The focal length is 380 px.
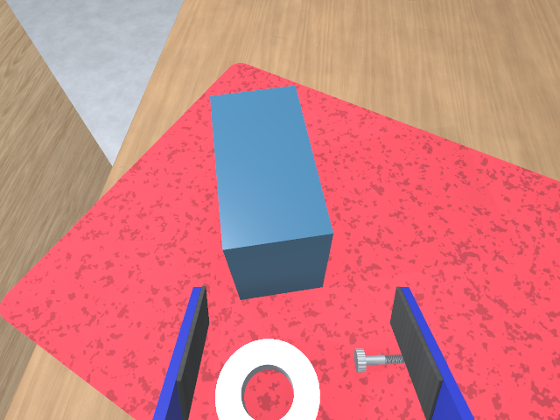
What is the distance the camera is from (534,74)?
1.306 ft

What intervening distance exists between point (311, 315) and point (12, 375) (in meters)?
0.722

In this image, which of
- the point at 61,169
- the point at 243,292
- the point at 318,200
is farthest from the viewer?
the point at 61,169

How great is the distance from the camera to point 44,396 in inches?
9.82

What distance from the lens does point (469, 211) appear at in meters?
0.314

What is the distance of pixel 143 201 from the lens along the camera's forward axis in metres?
0.327

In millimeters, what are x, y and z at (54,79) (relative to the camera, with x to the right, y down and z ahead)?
(-447, -260, 759)

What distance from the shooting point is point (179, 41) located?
442 mm

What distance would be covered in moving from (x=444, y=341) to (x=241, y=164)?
7.15 inches

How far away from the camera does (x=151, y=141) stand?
36.3cm

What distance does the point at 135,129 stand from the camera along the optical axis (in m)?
0.371

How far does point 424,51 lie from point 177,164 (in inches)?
11.66

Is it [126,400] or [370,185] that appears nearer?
[126,400]

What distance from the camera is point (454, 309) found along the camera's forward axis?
0.272 m

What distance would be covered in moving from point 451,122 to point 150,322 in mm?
319

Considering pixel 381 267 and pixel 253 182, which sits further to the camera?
pixel 381 267

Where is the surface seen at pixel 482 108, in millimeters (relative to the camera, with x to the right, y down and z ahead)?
(198, -99, 374)
